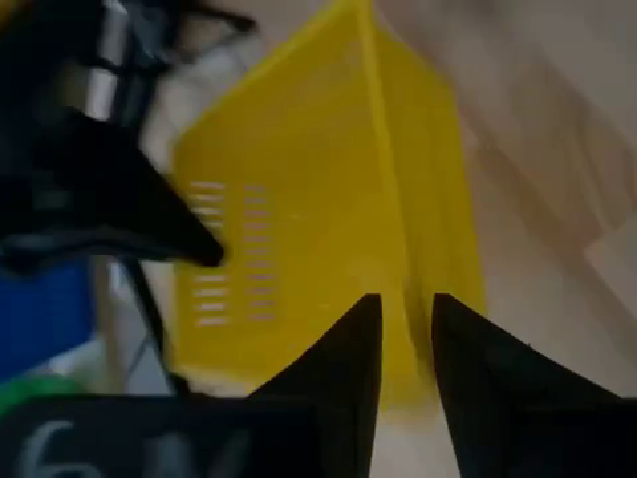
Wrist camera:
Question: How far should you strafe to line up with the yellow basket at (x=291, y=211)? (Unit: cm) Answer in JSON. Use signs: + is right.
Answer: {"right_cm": -5.5}

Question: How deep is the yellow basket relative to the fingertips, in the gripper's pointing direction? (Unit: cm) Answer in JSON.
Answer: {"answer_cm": 12.7}

